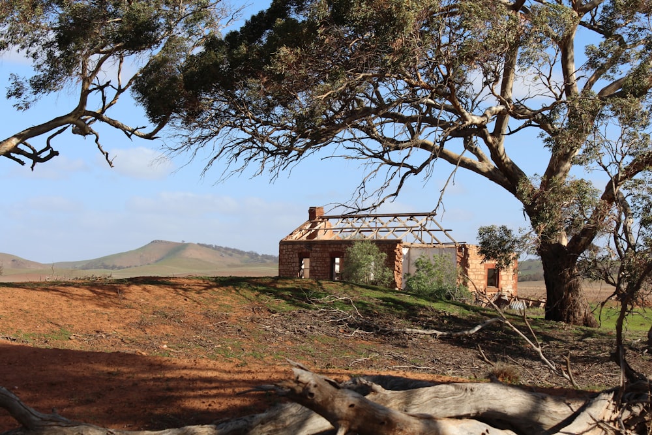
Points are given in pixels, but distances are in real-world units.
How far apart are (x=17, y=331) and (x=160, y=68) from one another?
391 inches

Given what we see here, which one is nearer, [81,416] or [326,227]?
[81,416]

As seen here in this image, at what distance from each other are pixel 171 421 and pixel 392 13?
10913mm

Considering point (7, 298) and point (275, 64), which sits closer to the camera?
point (7, 298)

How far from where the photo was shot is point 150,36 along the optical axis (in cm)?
1947

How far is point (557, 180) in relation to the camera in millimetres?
15133

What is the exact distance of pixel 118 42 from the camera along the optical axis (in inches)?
759

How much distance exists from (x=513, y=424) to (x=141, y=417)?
3553 millimetres

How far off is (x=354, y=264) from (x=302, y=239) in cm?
661

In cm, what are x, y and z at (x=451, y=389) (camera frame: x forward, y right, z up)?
(566, 116, -158)

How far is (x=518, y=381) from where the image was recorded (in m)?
8.60

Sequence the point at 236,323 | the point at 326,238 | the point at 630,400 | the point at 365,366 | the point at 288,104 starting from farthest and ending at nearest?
1. the point at 326,238
2. the point at 288,104
3. the point at 236,323
4. the point at 365,366
5. the point at 630,400

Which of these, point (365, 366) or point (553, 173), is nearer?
point (365, 366)

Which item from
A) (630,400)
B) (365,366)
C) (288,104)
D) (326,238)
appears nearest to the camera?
(630,400)

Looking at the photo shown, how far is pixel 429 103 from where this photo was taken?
15508 millimetres

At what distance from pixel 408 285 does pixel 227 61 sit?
1046 cm

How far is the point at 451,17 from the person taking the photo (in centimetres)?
1536

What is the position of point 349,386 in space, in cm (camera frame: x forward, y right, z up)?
(575, 22, -158)

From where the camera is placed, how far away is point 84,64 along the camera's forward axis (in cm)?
1922

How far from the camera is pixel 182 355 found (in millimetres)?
10414

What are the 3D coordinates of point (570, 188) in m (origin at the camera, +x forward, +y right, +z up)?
(14.72, 5.85, 0.69)

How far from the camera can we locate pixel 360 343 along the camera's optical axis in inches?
523

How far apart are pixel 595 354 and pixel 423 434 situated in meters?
10.3
